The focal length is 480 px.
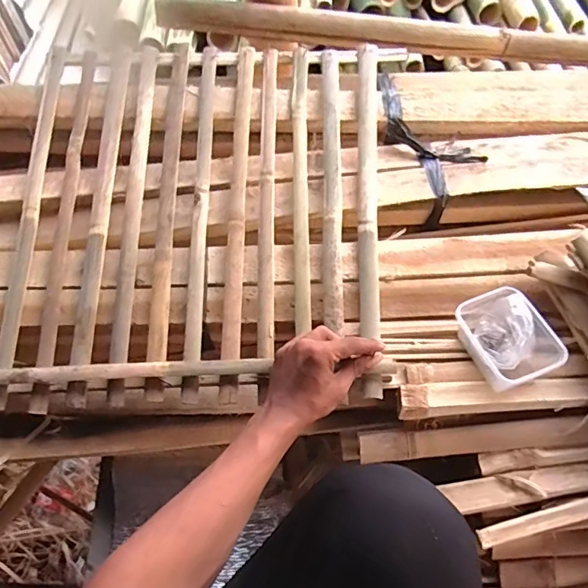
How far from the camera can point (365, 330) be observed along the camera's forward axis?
561 millimetres

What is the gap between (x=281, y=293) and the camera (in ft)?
1.908

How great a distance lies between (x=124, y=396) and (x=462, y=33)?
747mm

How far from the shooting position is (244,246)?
60.2 cm

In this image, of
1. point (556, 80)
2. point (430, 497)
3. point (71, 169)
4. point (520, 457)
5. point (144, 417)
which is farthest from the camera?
point (556, 80)

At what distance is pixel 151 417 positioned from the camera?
573 mm

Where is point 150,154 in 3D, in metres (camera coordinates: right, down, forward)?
(-0.188, -0.179, 0.650)

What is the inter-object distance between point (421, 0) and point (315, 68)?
1126 millimetres

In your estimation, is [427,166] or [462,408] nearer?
[462,408]

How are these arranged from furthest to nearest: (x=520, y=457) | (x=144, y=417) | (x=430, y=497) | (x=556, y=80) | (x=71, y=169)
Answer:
1. (x=556, y=80)
2. (x=71, y=169)
3. (x=144, y=417)
4. (x=520, y=457)
5. (x=430, y=497)

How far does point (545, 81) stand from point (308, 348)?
1.858 ft

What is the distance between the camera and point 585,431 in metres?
0.513

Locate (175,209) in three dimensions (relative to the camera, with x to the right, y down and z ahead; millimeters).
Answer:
(-149, -103, 618)

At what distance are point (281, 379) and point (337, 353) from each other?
65mm

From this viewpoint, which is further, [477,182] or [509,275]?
[477,182]

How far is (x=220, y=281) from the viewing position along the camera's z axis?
60.0 cm

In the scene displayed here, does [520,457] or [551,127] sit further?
[551,127]

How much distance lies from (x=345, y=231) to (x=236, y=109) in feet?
0.738

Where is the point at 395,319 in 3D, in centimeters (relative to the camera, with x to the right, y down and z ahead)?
(12.1, 3.2, 57.0)

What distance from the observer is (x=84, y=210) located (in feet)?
2.062

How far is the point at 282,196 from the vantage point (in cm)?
63.2

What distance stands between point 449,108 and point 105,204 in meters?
0.479

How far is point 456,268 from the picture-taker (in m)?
0.591
